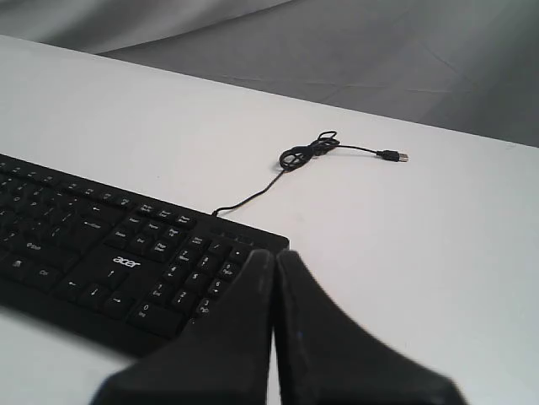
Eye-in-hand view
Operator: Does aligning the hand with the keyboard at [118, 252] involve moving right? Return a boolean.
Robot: false
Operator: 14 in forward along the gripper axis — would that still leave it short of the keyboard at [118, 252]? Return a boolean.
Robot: false
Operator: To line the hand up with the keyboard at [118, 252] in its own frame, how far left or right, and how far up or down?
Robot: left by 4.7 in / down by 3.7 in
